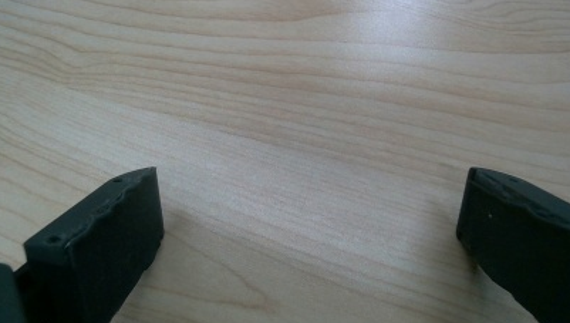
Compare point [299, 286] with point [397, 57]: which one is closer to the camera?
Point [299, 286]
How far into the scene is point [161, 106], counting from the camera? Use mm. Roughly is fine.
Approx. 120 mm
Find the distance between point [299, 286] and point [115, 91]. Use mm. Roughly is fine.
Approx. 102 mm
